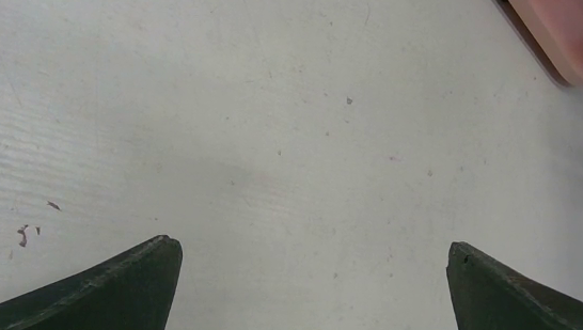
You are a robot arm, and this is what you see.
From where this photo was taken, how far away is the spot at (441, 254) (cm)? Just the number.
34.7

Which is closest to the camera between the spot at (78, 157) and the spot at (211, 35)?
spot at (78, 157)

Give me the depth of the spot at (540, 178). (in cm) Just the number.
45.9

